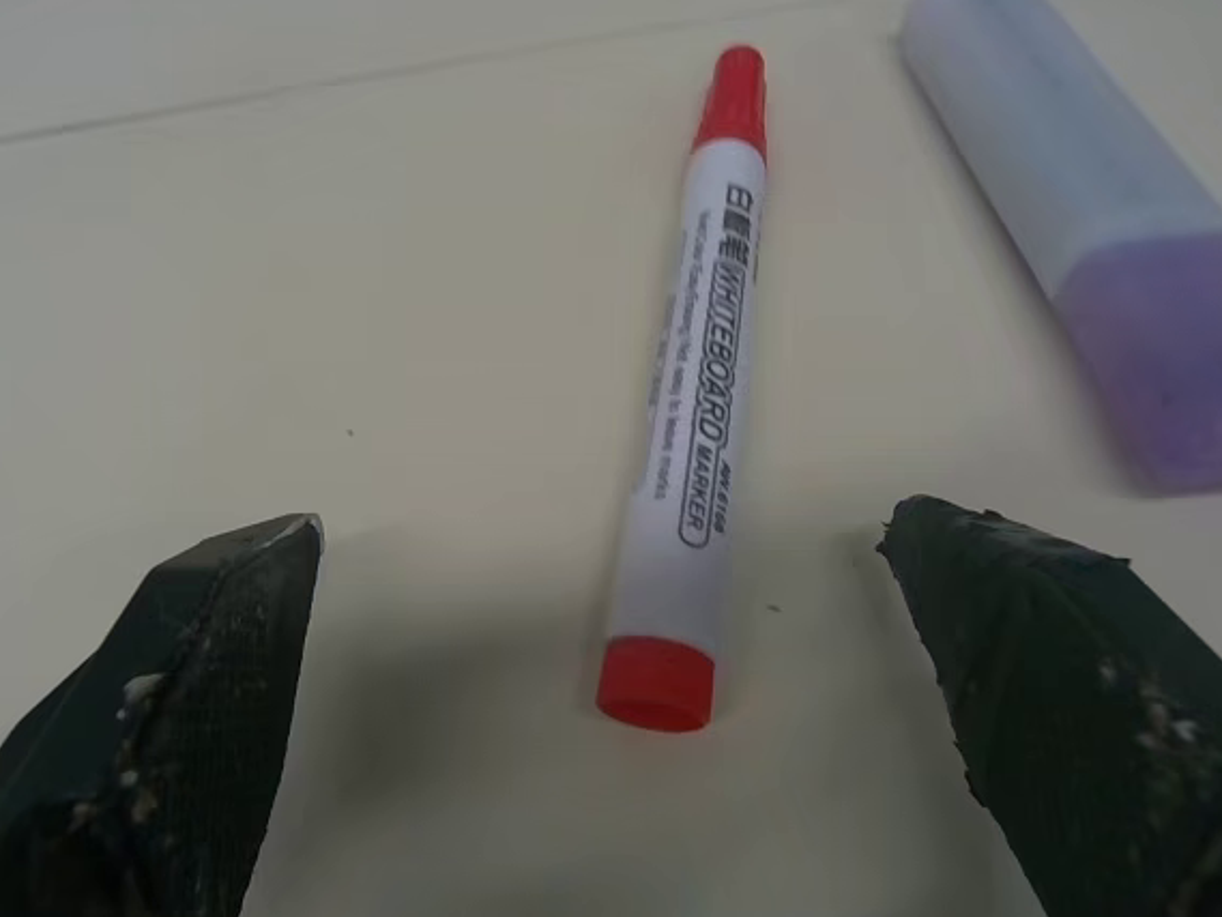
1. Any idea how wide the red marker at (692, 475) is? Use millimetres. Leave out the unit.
14
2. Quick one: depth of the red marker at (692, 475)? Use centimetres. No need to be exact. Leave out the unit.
11
